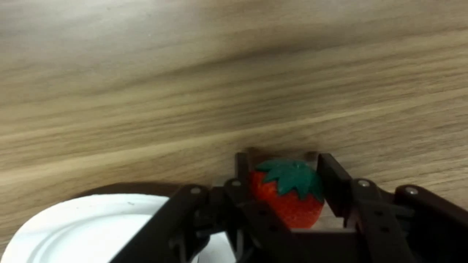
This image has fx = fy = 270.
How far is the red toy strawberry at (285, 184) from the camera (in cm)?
15.3
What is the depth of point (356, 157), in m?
0.181
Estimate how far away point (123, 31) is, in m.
0.151
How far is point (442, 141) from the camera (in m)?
0.176
